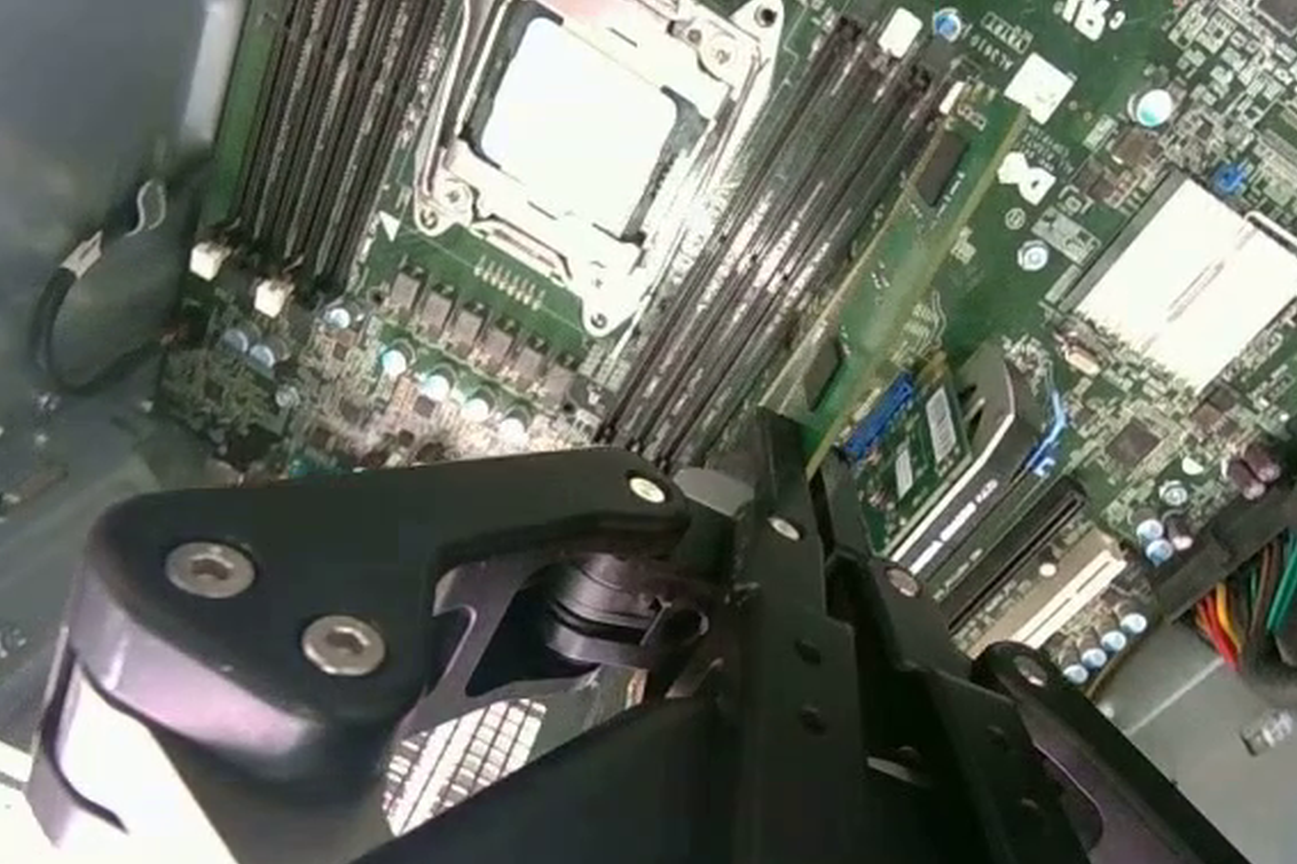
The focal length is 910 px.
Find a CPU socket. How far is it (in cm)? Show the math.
Location: (599, 106)
Edge pixels: (443, 88), (722, 178)
Apparent size = sqrt((722 - 443)^2 + (178 - 88)^2) = 293 px
Actual size ≈ 7.7 cm
Depth = focal length * actual size / apparent size = 910 * 7.7 / 293 = 23.9 cm
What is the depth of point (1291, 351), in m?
0.250
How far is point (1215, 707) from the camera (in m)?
0.266
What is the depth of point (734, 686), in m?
0.086
